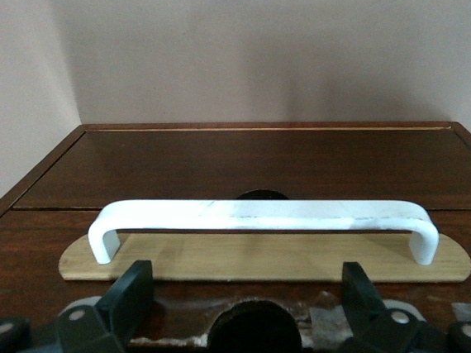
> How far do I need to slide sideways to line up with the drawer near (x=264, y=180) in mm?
My estimate is 9 mm to the right.
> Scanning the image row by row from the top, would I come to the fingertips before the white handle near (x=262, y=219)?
No.
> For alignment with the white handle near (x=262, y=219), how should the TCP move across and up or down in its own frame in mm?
That's 8 mm to the right and 38 mm up.
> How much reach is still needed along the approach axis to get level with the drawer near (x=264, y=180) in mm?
I'd say 61 mm.
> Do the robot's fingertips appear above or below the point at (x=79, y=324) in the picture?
In the picture, the robot's fingertips are above the point at (x=79, y=324).
